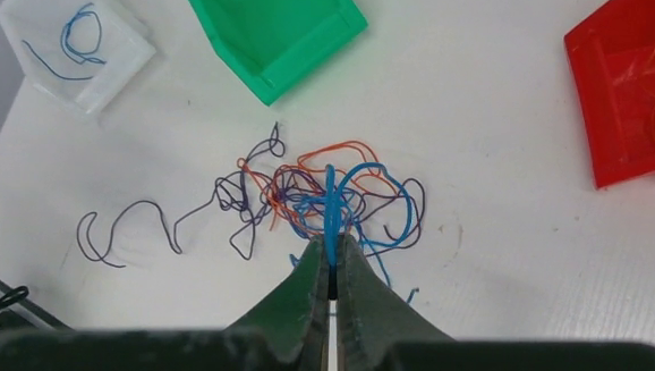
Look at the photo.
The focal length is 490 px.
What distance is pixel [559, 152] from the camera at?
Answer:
~372 mm
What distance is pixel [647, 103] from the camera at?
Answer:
~349 mm
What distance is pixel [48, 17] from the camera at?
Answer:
~588 mm
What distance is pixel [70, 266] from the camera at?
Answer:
~553 mm
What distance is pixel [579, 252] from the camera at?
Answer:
~351 mm
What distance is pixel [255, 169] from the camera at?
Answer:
~480 mm
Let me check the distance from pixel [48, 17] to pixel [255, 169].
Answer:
~340 mm
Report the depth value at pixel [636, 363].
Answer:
~31 mm
